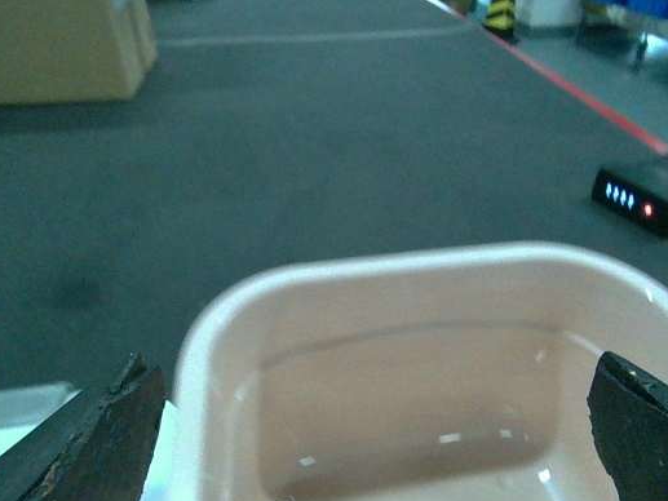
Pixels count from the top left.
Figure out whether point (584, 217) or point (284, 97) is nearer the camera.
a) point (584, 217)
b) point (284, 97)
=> a
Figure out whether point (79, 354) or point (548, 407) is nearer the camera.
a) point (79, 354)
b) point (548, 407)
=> b
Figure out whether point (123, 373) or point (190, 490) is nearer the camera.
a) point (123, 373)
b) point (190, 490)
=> a
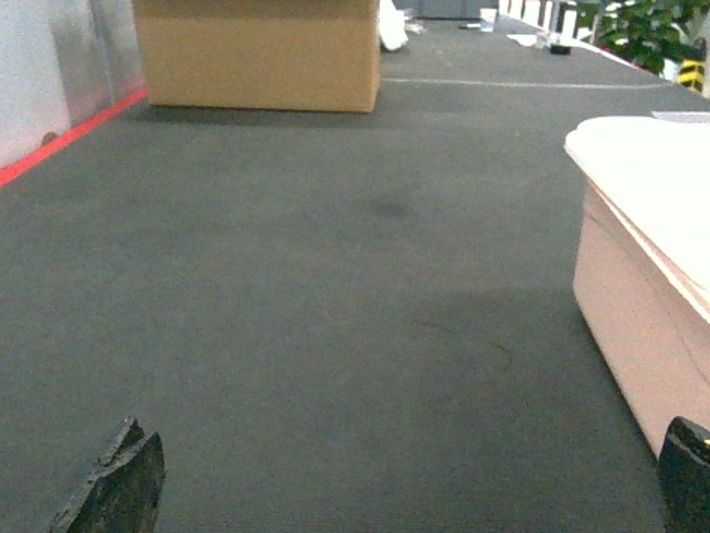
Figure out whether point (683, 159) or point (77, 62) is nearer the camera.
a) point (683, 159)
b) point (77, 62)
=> a
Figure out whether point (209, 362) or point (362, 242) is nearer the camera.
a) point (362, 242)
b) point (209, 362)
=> b
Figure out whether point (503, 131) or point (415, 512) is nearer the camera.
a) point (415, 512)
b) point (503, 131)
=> a
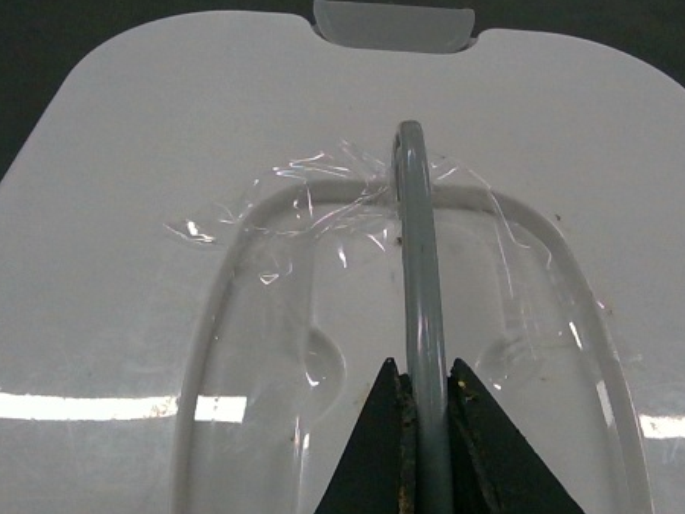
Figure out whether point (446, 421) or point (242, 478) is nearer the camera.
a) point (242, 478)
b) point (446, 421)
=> b
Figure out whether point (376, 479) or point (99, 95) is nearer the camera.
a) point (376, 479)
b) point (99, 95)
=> a
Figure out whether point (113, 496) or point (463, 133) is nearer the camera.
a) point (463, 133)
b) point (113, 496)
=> b
